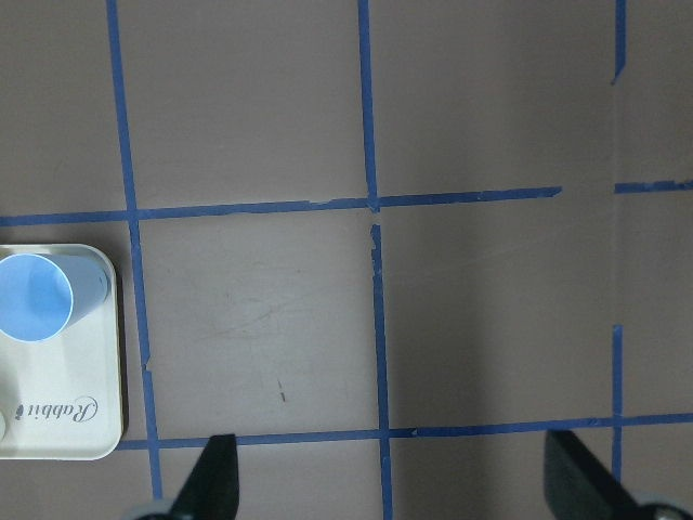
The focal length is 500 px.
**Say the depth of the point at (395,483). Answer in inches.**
Roughly 20.8in.

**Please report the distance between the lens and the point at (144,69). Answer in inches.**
Roughly 19.0in.

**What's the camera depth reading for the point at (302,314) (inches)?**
Roughly 20.1in.

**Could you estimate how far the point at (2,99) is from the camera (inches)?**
Roughly 19.2in.

